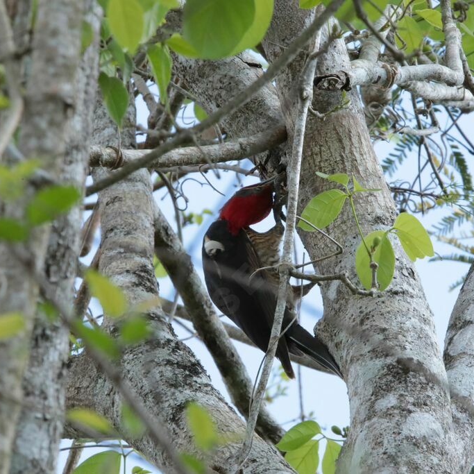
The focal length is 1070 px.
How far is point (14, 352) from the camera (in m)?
0.729
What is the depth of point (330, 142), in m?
1.173
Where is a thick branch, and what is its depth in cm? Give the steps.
Pixel: (207, 325)
Edges: (154, 216), (271, 442)
Size in pixels = √((271 - 154)² + (442 - 216)²) = 254 px
Real size ≈ 34.4 cm
Distance = focal length · real size / size in pixels = 1070 · 34.4 / 254 = 144.9 cm
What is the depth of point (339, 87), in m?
1.157
